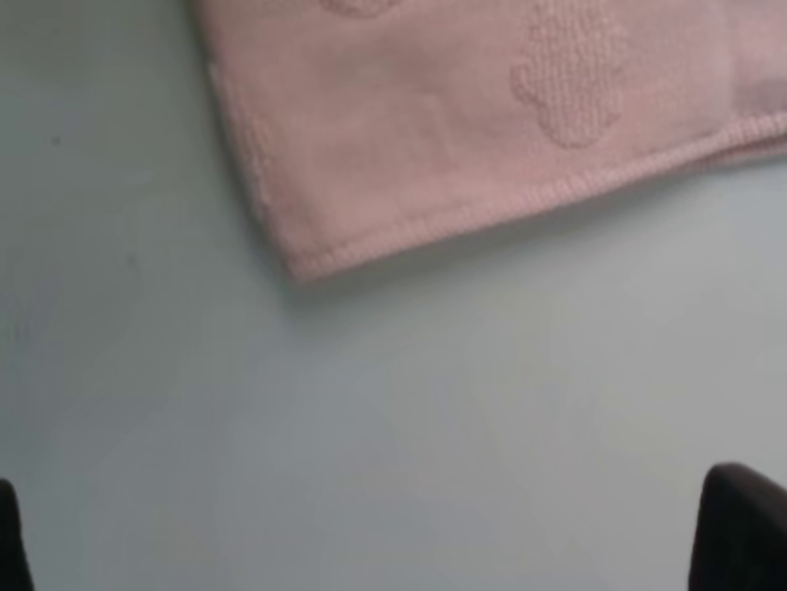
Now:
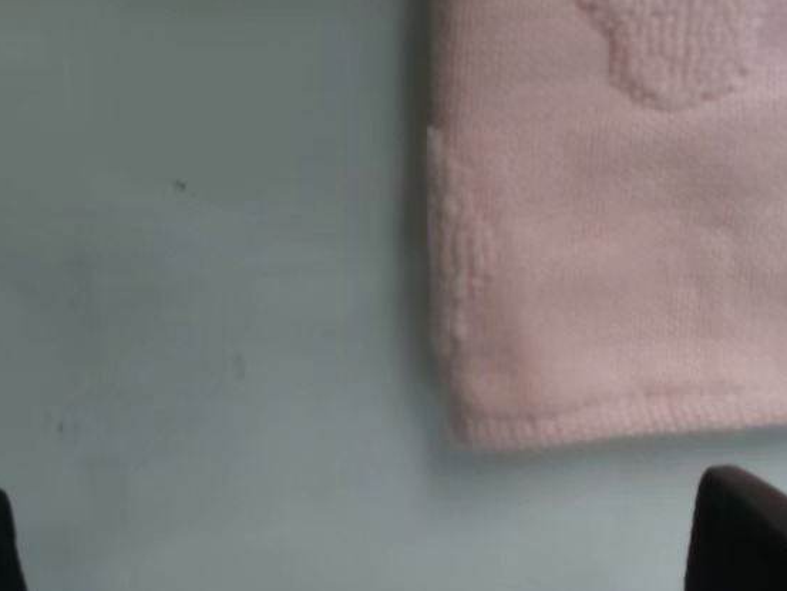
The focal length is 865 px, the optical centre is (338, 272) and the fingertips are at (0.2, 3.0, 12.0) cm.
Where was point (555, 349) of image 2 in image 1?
[335, 199]
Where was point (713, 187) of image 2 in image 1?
[415, 64]
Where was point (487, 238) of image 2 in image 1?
[265, 130]
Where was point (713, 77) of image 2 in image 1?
out of view
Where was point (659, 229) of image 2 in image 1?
[388, 102]
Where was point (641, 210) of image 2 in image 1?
[371, 90]
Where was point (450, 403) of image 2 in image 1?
[277, 254]
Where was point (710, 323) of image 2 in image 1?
[441, 161]
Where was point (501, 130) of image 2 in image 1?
[255, 54]
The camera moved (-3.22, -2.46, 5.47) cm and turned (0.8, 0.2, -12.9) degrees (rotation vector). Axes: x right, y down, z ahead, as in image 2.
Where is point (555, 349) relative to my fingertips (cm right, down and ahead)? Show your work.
Match in image 1: (335, 199)
Lens distortion: small
Without the rotation = (335, 199) rotated by (-0.8, -0.2, 12.9) degrees = (347, 212)
Parallax in x = 347 − 555 = -208 px
Pixels from centre = 347 − 338 = 9 px
Depth = (focal length × move right − pixels from centre × move ahead) ÷ parallax = (865 × (-3.22) − 9 × 5.47) ÷ (-208) = (-2785.3 − 49.23) ÷ (-208) = -2834.53 ÷ (-208) = 13.6 cm
Right of the camera = (x − centre x) × depth ÷ focal length = (555 − 338) × 13.6 ÷ 865 = 3.4 cm
Down from the camera = (y − centre y) × depth ÷ focal length = (349 − 272) × 13.6 ÷ 865 = 1.2 cm
Offset = (right, down, depth) − fingertips = (3.4, 1.2, 13.6) − (0.2, 3.0, 12.0) = (3.2, -1.8, 1.6) cm
Between the fingers? no
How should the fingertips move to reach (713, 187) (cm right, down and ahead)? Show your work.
Match in image 1: (415, 64)
Lens distortion: small
Without the rotation = (415, 64) rotated by (-0.8, -0.2, 12.9) degrees = (455, 99)
Parallax in x = 455 − 713 = -258 px
Pixels from centre = 455 − 338 = 117 px
Depth = (focal length × move right − pixels from centre × move ahead) ÷ parallax = (865 × (-3.22) − 117 × 5.47) ÷ (-258) = (-2785.3 − 639.99) ÷ (-258) = -3425.29 ÷ (-258) = 13.3 cm
Right of the camera = (x − centre x) × depth ÷ focal length = (713 − 338) × 13.3 ÷ 865 = 5.8 cm
Down from the camera = (y − centre y) × depth ÷ focal length = (187 − 272) × 13.3 ÷ 865 = -1.3 cm
Offset = (right, down, depth) − fingertips = (5.8, -1.3, 13.3) − (0.2, 3.0, 12.0) = (5.6, -4.3, 1.3) cm
Between the fingers? no
